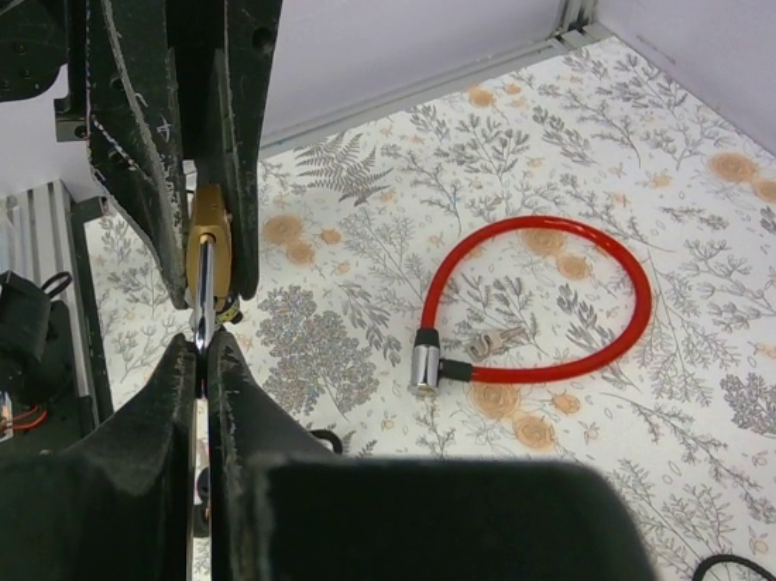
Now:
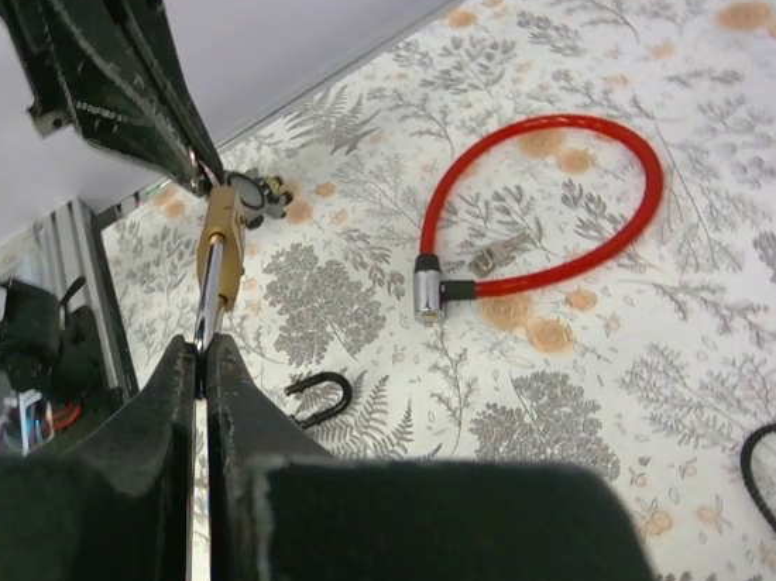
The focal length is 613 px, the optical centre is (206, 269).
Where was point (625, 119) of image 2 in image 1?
[622, 237]
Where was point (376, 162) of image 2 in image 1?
[383, 221]
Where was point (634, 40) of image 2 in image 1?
[636, 163]
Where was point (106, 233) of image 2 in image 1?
[90, 227]
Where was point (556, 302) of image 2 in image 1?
[543, 401]
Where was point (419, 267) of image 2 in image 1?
[421, 340]
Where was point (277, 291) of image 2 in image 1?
[270, 330]
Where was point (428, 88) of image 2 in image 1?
[442, 158]
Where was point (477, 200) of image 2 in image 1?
[479, 284]
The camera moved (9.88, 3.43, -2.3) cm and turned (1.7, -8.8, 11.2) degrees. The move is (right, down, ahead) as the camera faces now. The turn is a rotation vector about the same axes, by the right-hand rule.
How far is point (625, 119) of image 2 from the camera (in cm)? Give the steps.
Match in image 1: (622, 237)
Lens distortion: small
Corrected for the turn = (622, 237) rotated by (-1.7, 8.8, -11.2) degrees = (759, 152)
Disparity in x = 759 - 625 = 134 px
Pixels from centre = 759 - 206 = 553 px
Depth = (focal length * move right - pixels from centre * move ahead) / disparity = (613 * 9.88 - 553 * (-2.3)) / 134 = (6056.44 - (-1271.9)) / 134 = 7328.34 / 134 = 54.7 cm
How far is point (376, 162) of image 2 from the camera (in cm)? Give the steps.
Match in image 1: (383, 221)
Lens distortion: small
Corrected for the turn = (383, 221) rotated by (-1.7, 8.8, -11.2) degrees = (477, 192)
Disparity in x = 477 - 376 = 101 px
Pixels from centre = 477 - 206 = 271 px
Depth = (focal length * move right - pixels from centre * move ahead) / disparity = (613 * 9.88 - 271 * (-2.3)) / 101 = (6056.44 - (-623.3)) / 101 = 6679.74 / 101 = 66.1 cm
